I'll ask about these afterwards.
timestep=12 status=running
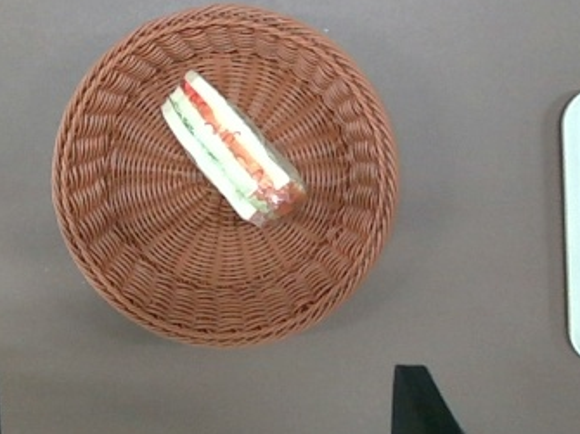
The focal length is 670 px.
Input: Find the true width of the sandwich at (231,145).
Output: 2.1 inches.
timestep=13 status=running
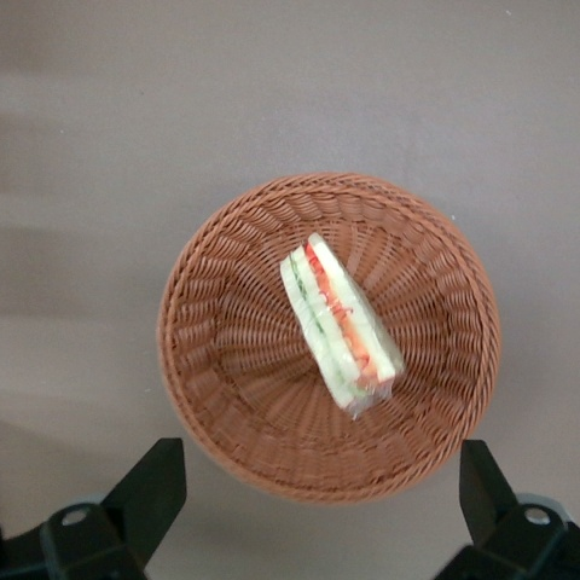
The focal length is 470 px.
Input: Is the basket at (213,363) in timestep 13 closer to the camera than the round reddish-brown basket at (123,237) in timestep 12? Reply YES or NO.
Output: YES.
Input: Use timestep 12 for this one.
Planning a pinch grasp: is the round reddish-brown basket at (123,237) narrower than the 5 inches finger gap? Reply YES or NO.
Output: NO.
